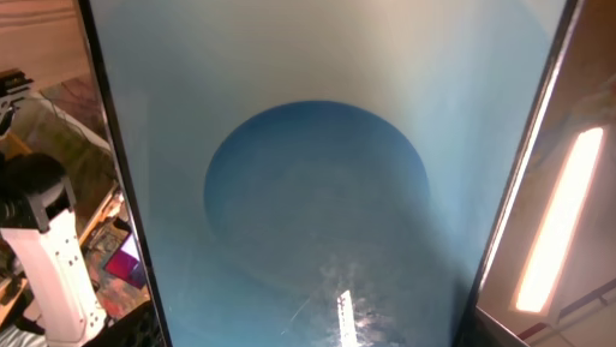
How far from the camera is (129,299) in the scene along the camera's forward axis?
296.6 centimetres

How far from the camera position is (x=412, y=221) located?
0.245 ft

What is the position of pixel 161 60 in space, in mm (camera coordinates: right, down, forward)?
(-23, -18, 62)

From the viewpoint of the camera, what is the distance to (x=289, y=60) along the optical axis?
0.203 feet

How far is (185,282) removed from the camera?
0.08 m

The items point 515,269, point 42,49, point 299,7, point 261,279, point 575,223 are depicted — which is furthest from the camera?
point 515,269

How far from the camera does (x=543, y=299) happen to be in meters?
2.22

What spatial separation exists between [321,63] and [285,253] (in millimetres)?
38

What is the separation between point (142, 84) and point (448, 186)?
2.19 inches

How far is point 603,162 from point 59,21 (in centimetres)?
272.6

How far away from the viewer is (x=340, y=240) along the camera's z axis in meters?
0.08

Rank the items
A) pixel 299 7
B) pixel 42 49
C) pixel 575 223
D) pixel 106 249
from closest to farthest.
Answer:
pixel 299 7 < pixel 42 49 < pixel 575 223 < pixel 106 249

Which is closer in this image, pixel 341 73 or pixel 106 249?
pixel 341 73

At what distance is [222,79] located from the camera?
0.207ft

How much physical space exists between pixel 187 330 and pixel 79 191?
2.33 metres

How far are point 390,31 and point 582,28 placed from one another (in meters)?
0.93

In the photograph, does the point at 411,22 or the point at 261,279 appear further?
the point at 261,279

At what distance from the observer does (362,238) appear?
77mm

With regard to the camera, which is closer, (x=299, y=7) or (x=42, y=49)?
(x=299, y=7)

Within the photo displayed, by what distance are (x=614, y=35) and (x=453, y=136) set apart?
96.9cm

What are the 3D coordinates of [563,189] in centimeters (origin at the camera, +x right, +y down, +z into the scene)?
(151.9, 9.3, 228.1)

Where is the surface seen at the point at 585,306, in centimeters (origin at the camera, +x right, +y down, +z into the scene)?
(158.1, 76.0, 216.4)

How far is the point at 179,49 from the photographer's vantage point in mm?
61
